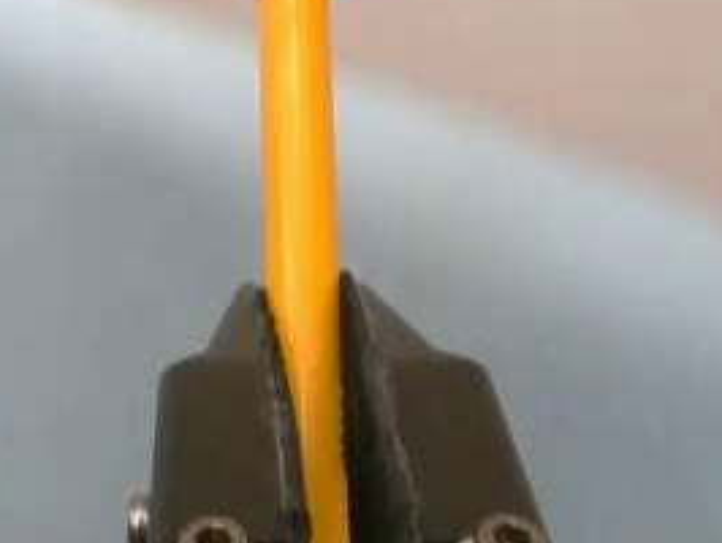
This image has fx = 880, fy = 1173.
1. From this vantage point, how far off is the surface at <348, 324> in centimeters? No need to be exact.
About 14 cm from the camera.
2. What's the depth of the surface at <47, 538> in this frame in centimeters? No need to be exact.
Its depth is about 50 cm.
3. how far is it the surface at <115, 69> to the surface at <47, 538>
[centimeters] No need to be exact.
Just about 21 cm.
